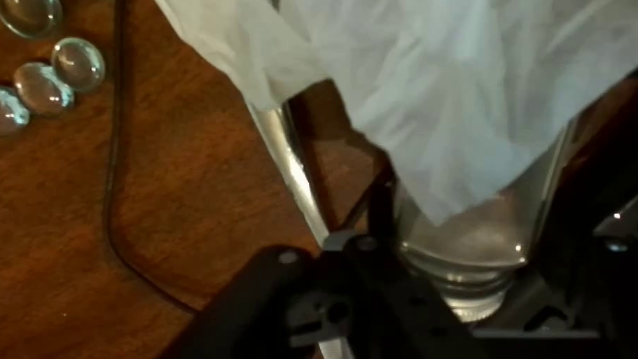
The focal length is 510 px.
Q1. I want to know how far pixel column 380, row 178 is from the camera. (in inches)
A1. 7.4 inches

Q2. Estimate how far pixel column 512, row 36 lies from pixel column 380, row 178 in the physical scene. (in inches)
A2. 3.5 inches

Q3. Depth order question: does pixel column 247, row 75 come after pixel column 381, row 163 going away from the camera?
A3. no

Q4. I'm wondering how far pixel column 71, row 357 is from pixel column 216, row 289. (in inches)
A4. 3.5 inches

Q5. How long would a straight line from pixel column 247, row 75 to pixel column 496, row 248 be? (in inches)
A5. 3.3 inches

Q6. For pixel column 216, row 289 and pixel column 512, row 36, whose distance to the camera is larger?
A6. pixel column 216, row 289

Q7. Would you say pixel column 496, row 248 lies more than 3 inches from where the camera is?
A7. yes

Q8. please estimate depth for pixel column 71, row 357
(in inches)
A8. 10.1 inches

